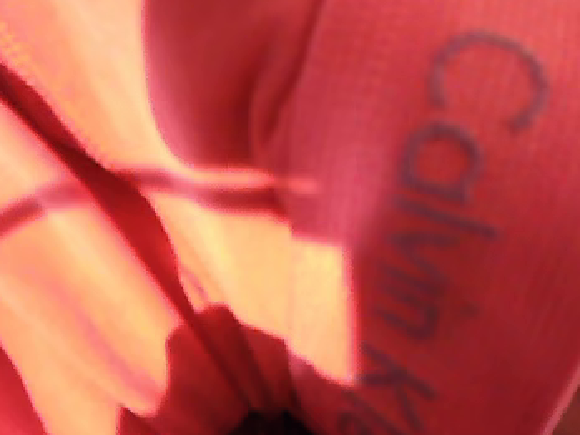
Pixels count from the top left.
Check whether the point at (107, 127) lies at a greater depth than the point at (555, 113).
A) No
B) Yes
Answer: B)
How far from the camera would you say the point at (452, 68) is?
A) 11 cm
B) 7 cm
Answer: A)
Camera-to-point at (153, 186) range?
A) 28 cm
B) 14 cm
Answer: B)
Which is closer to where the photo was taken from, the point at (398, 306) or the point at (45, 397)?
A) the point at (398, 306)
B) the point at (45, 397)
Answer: A)
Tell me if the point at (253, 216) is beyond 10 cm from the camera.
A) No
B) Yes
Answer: B)
